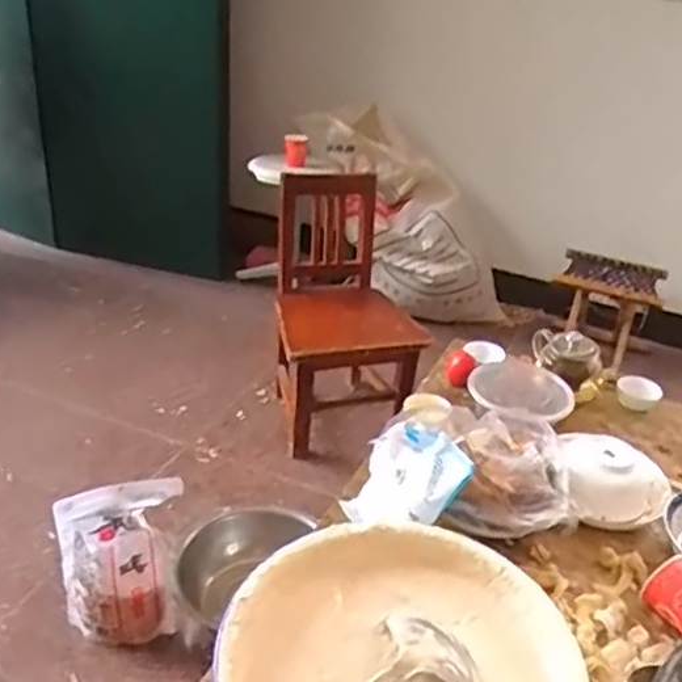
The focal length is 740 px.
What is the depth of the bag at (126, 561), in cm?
122.9
